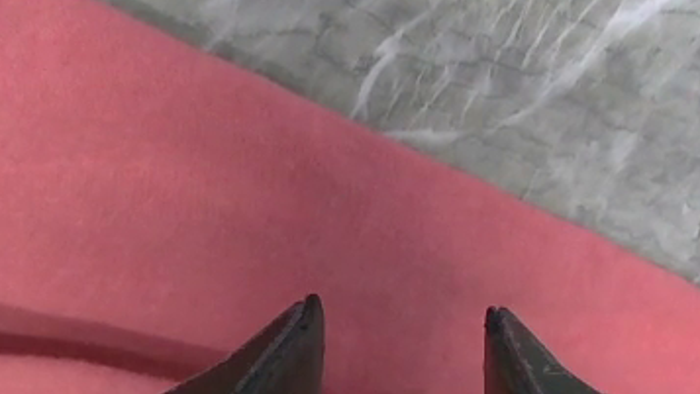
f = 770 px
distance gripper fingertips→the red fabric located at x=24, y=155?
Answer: I estimate 81 mm.
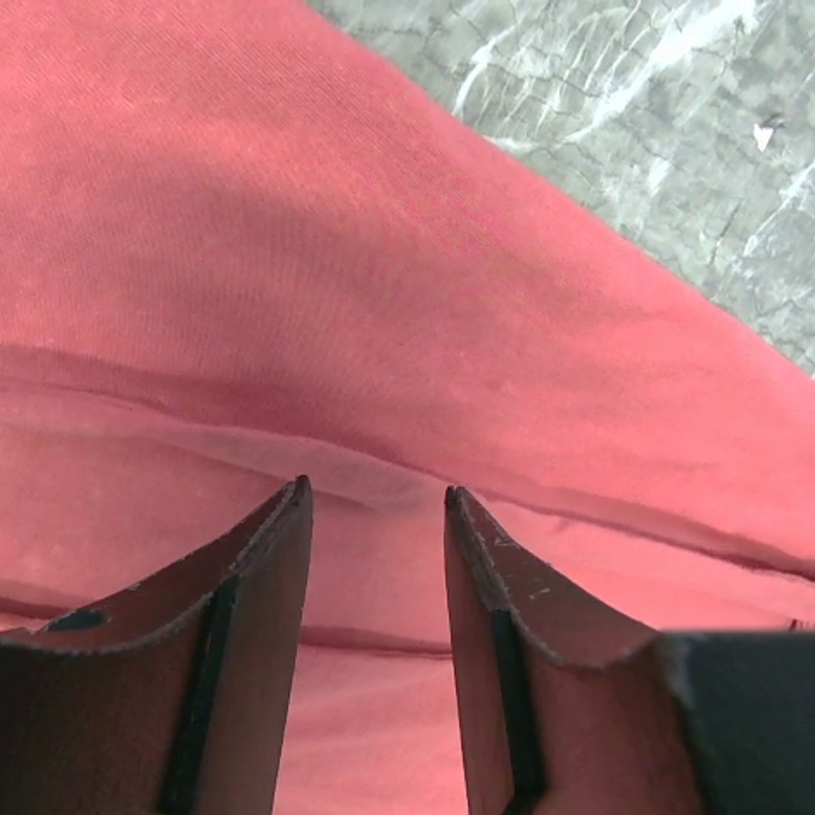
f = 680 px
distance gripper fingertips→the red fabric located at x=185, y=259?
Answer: I estimate 70 mm.
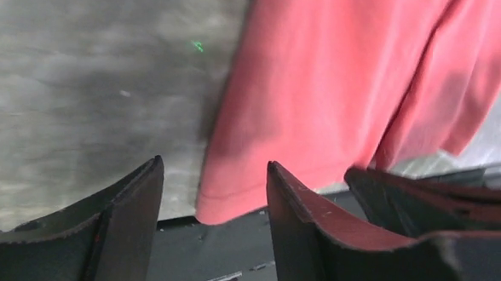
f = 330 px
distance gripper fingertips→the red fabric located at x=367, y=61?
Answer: I estimate 104 mm.
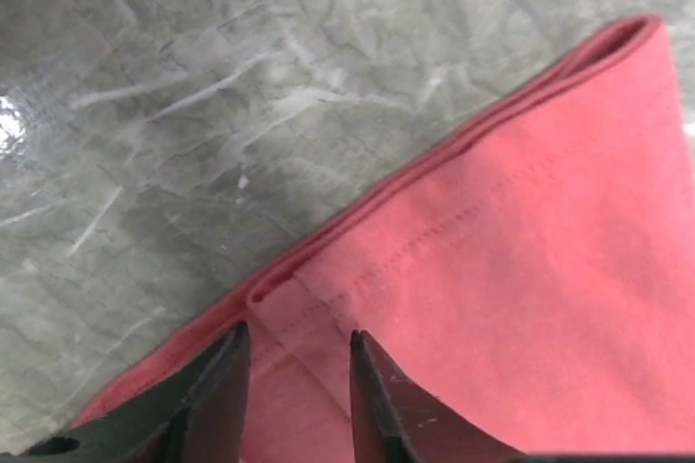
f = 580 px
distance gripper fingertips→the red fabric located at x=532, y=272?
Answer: I estimate 70 mm.
